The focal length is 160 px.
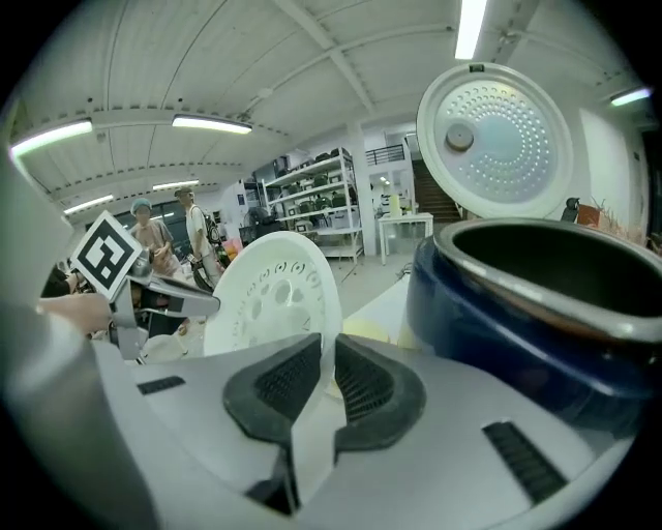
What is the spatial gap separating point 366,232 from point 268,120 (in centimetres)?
285.9

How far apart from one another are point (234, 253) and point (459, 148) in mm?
3451

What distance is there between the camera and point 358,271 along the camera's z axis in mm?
2436

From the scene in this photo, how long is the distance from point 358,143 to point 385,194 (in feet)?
15.66

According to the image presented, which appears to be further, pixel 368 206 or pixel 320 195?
pixel 320 195

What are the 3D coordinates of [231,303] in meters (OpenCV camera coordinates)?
(-0.142, 0.065, 0.197)

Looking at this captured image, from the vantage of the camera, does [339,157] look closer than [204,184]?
Yes

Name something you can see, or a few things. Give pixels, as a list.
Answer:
- tray [274,295]
- inner pot [547,253]

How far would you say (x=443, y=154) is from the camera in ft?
0.61

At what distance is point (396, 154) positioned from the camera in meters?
5.76

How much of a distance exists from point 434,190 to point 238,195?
7.25m

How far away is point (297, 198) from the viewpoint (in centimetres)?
329.7

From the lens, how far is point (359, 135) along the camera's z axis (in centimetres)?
244.3

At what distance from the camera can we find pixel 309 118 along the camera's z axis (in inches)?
94.13

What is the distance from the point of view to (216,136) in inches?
84.20

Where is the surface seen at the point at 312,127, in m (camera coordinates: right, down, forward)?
(-0.363, -2.736, 2.687)

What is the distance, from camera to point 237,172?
4201 mm
